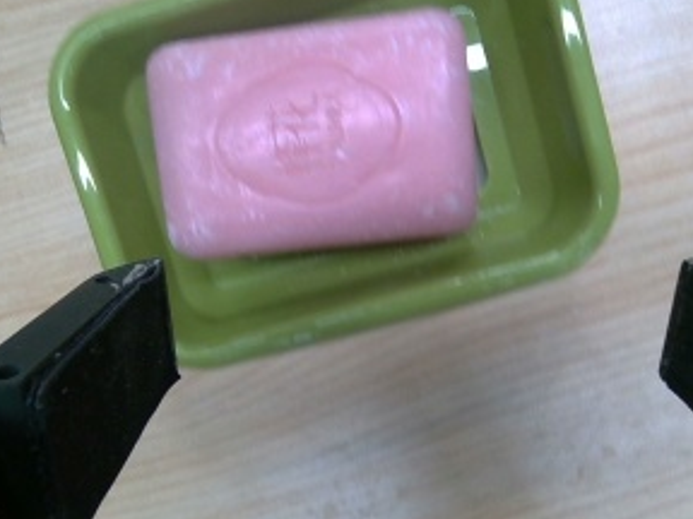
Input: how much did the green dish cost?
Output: can't tell from the photo
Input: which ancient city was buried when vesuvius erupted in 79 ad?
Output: pompeii
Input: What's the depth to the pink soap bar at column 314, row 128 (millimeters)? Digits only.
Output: 122
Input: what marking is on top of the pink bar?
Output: there's an oval outline pressed into it with some faint lettering inside.
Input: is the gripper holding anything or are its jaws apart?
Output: jaws apart, holding nothing
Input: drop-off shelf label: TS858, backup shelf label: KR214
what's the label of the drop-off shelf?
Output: TS858
